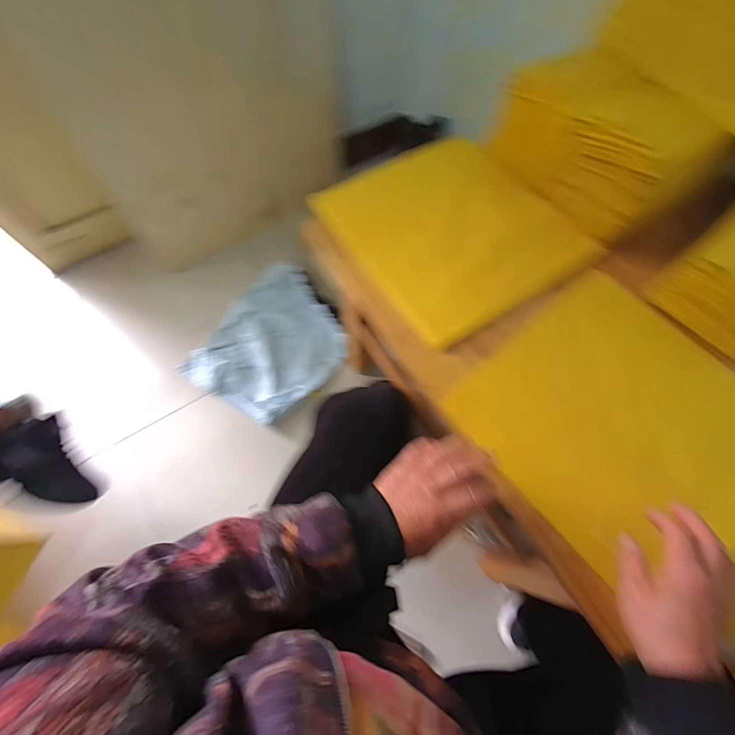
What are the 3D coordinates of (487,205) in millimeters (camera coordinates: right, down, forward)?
(187, -252, 566)

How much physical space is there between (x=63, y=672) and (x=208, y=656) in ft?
0.28

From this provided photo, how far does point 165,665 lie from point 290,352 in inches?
30.88

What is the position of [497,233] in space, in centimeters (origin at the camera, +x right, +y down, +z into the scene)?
(19.6, -20.3, 54.9)

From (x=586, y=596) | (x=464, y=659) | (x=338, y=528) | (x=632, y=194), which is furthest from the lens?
(x=464, y=659)

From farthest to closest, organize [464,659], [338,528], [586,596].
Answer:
[464,659], [586,596], [338,528]

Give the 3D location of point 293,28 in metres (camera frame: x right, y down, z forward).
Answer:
(-0.171, -0.782, 0.839)

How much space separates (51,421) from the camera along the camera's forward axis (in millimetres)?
647

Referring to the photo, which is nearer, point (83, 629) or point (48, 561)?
point (83, 629)

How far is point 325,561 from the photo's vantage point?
0.938 ft

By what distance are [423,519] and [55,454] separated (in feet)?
2.26

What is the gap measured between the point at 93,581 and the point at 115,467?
685mm

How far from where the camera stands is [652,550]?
1.057ft

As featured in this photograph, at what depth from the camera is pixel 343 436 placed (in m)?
0.48

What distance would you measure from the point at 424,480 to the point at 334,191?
1.459ft

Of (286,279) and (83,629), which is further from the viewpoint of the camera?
(286,279)

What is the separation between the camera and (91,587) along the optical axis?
0.23 metres

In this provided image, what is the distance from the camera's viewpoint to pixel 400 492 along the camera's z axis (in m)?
0.34

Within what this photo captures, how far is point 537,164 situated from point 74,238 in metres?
1.23

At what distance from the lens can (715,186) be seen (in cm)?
58.9

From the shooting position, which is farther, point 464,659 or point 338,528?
point 464,659

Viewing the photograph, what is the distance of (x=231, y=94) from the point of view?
34.20 inches

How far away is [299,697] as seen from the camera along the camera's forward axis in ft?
0.61
